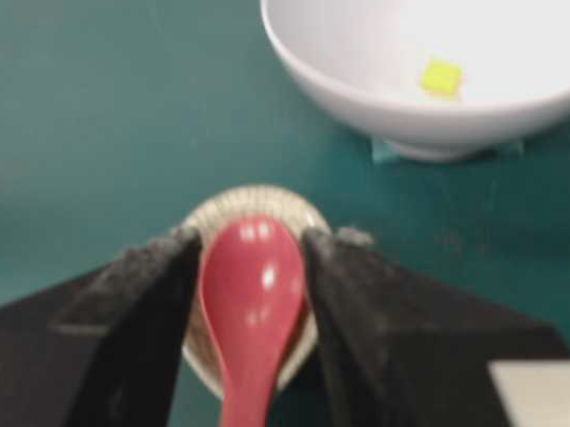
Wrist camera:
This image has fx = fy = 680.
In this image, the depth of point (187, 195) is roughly 30.7 centimeters.
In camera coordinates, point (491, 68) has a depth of 32.6 centimeters.
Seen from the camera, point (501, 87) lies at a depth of 31.7 centimeters.
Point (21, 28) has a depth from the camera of 41.7 centimeters.
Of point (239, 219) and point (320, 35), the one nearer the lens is point (239, 219).
